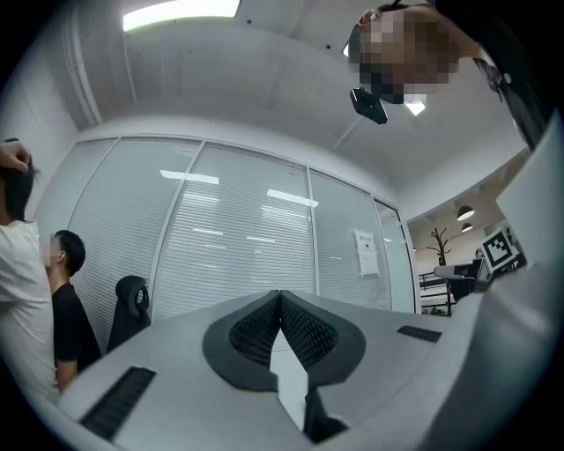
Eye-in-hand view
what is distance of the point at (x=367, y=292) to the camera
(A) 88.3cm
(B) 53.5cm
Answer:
(A) 88.3cm
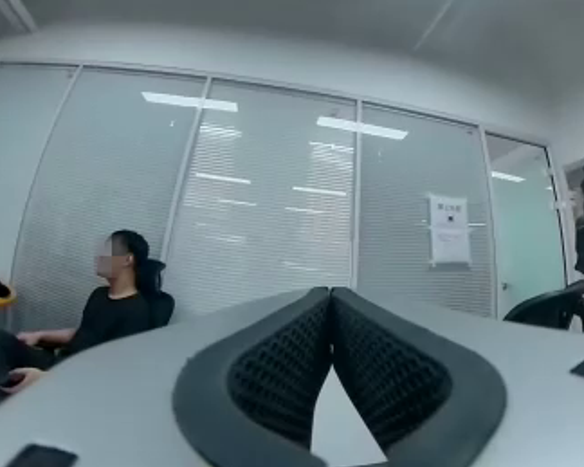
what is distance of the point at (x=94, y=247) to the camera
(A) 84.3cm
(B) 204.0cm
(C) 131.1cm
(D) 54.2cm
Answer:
(C) 131.1cm
